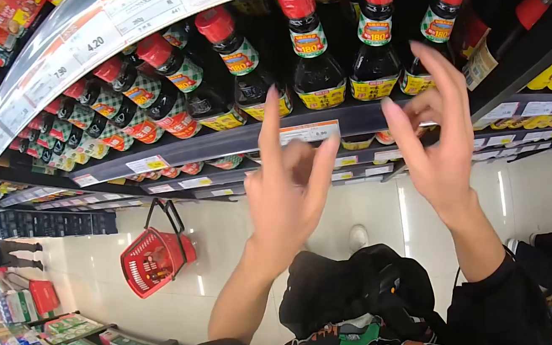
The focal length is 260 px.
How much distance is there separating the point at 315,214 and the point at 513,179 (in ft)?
8.86

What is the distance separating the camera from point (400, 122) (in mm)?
210

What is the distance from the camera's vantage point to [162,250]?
1475 millimetres

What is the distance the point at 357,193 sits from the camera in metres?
1.27

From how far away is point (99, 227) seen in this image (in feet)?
4.94

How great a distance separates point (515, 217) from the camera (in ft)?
3.56

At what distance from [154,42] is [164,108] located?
0.14m

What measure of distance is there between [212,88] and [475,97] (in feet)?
1.17

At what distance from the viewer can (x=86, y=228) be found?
1.40 m

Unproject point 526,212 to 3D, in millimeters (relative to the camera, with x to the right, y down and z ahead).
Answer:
(1690, 276, 1112)

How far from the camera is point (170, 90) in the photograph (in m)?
0.32

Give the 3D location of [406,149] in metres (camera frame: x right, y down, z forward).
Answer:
(0.118, -0.022, 0.213)

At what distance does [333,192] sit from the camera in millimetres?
1321

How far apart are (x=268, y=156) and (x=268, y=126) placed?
0.085ft

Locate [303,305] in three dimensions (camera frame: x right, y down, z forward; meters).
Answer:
(0.054, 0.286, 0.503)

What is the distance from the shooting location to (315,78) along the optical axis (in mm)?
281

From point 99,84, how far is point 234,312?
0.37 metres
